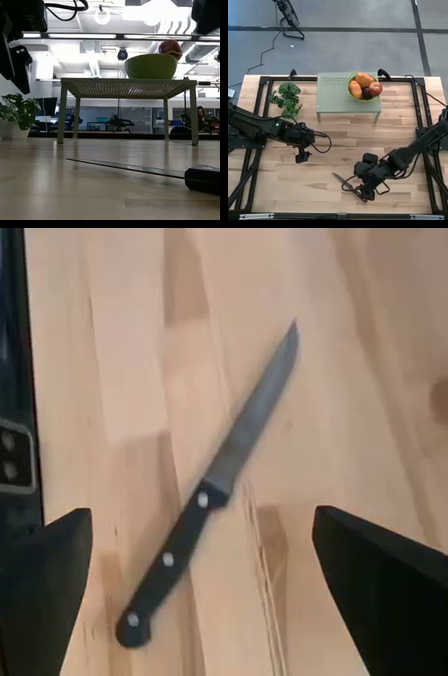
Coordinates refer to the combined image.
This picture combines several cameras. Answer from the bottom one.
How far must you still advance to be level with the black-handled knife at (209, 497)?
11 cm
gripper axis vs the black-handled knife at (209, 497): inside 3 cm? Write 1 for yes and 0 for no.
0
